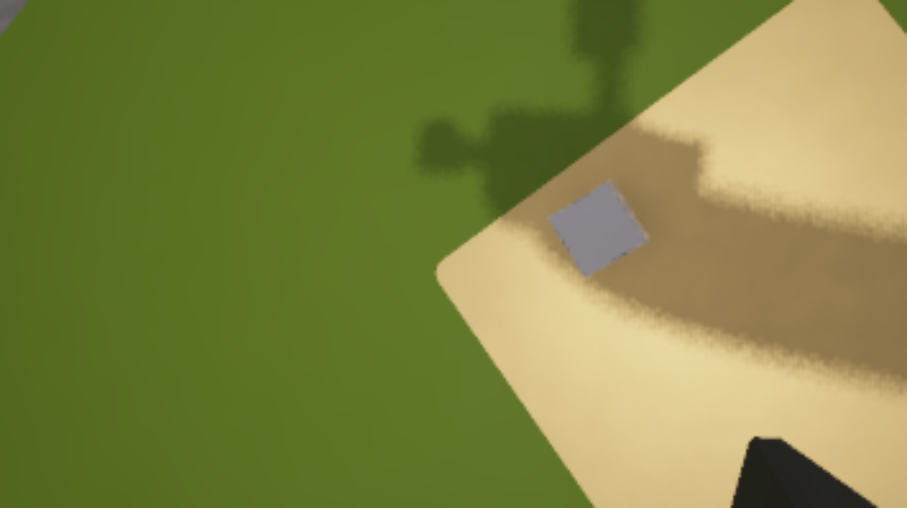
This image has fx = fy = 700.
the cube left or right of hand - right
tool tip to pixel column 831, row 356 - 36 centimeters
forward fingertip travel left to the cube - 26 centimeters
